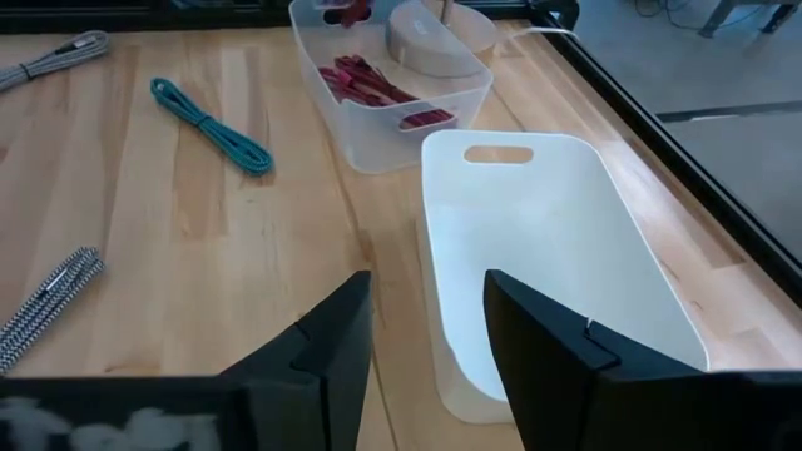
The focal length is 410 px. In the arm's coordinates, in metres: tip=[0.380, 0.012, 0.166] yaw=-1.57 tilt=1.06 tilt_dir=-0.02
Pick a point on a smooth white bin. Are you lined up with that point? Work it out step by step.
Smooth white bin: pixel (550, 271)
Going straight down, the gripper lands at: (400, 445)
Offset right in the image ≈ 0.122 m
Offset up in the image ≈ 0.130 m
Image right, in the arm's axes = (cos(yaw), sin(yaw)) = (cos(-1.57), sin(-1.57)) = (0.001, -1.000)
Image up, in the arm's axes = (-sin(yaw), cos(yaw)) = (1.000, 0.001)
Move = offset right × image right + offset up × image up = 0.122 × (0.001, -1.000) + 0.130 × (1.000, 0.001) = (0.130, -0.122) m
New position = tip + move = (0.380, 0.012) + (0.130, -0.122) = (0.510, -0.110) m
Length of the move = √(0.130² + (-0.122)²) = 0.178 m
Lined up (within 0.02 m)? 0.178 ≥ 0.02, so no
